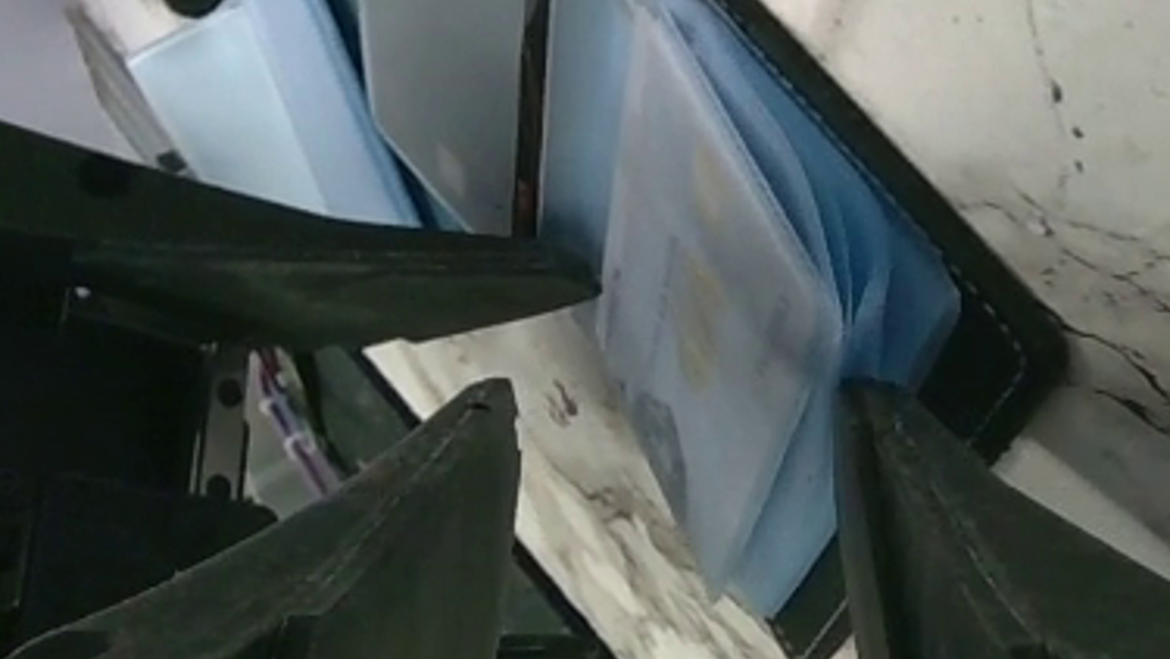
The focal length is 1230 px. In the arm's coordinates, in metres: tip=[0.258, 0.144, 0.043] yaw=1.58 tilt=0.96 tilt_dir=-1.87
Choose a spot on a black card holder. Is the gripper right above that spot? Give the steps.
Black card holder: at (1003, 360)
Going straight down, the gripper lands at: (802, 346)
Error right in the image: about 0.024 m
Error up in the image: about 0.009 m
Image right, in the arm's axes = (cos(yaw), sin(yaw)) = (cos(1.58), sin(1.58)) = (-0.009, 1.000)
Image up, in the arm's axes = (-sin(yaw), cos(yaw)) = (-1.000, -0.009)
Move = error right * image right + error up * image up = 0.024 * (-0.009, 1.000) + 0.009 * (-1.000, -0.009) = (-0.009, 0.024) m
New position = tip + move = (0.258, 0.144) + (-0.009, 0.024) = (0.249, 0.168) m
Length of the move = sqrt((-0.009)^2 + 0.024^2) = 0.026 m
Lined up (within 0.02 m)? 0.026 >= 0.02, so no
